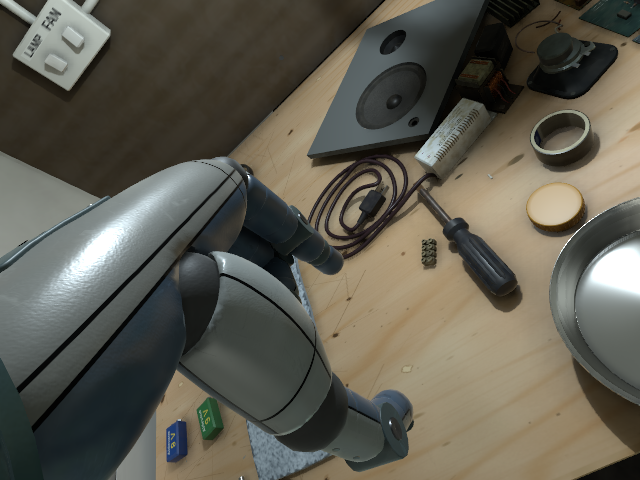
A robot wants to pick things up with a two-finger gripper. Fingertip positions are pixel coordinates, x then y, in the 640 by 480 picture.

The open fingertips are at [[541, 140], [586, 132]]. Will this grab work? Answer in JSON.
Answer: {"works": false, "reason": "too_narrow"}

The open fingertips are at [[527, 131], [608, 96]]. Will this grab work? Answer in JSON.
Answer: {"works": false, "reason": "slips"}

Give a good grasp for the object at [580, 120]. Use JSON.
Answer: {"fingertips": [[522, 156], [606, 125]]}

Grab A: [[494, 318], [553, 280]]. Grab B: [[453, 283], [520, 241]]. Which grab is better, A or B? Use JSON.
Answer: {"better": "B", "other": "slips"}

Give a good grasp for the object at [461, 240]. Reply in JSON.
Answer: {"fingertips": [[460, 274], [503, 242]]}

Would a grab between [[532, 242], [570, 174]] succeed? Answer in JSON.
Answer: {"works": true}

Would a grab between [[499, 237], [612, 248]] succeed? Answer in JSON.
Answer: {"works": false, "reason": "misses"}

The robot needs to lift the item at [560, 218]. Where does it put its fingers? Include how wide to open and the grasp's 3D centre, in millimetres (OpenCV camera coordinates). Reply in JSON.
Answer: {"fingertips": [[518, 223], [597, 193]], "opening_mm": 65, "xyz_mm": [212, -28, 351]}

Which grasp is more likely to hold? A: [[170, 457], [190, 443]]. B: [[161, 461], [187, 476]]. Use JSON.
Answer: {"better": "A", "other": "slips"}

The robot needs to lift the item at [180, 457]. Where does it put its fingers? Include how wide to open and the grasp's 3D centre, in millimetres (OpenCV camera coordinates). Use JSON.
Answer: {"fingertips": [[178, 468], [180, 414]], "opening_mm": 69, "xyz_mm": [-194, 276, 539]}

